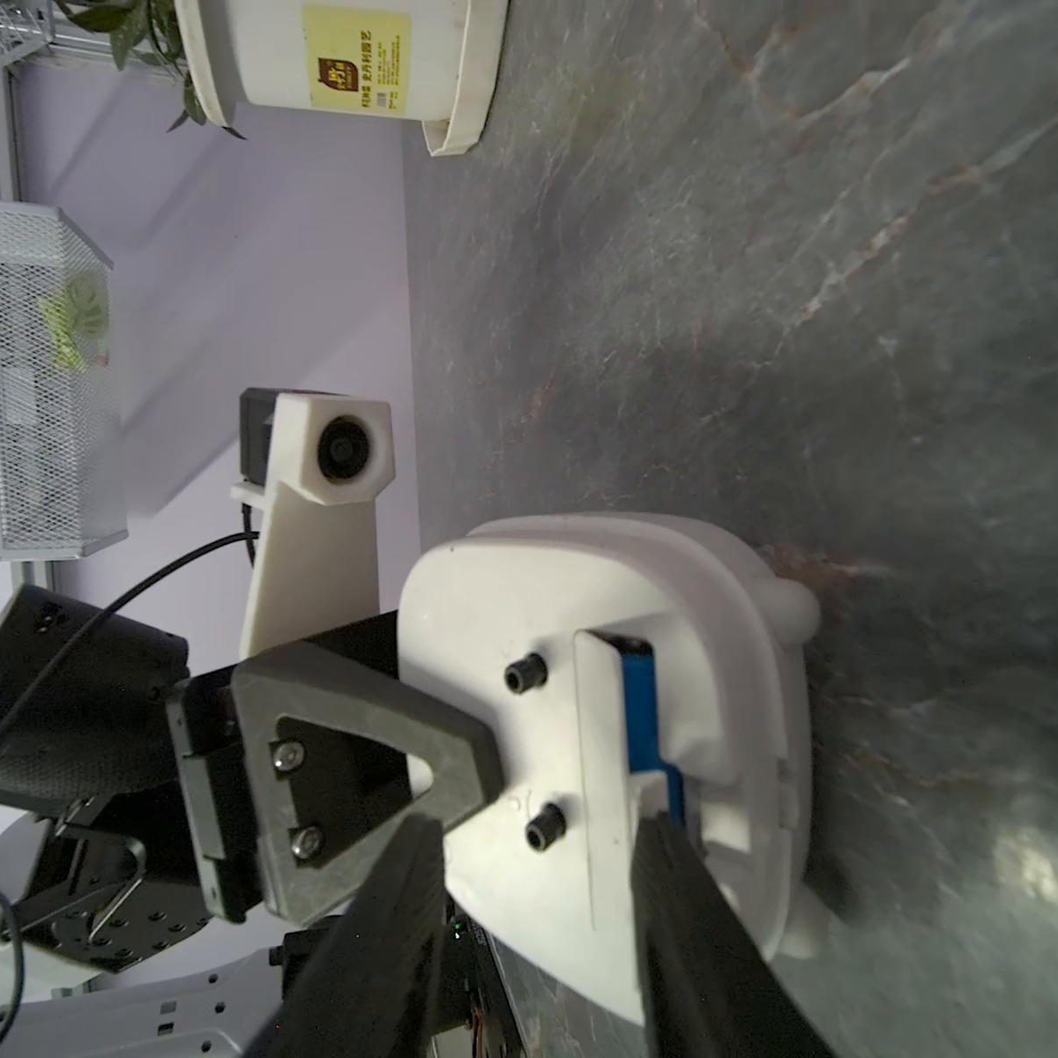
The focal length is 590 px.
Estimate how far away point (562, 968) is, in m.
0.121
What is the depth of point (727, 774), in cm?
9.9
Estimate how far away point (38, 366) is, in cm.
48.0
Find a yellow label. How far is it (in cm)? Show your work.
Position in the image: (353, 41)
Edges: (307, 57), (408, 63)
Size in the image = √((408 - 307)² + (63 - 57)²) = 101 px
Real size ≈ 4.9 cm
Depth = focal length · real size / size in the image = 590 · 4.9 / 101 = 28.6 cm
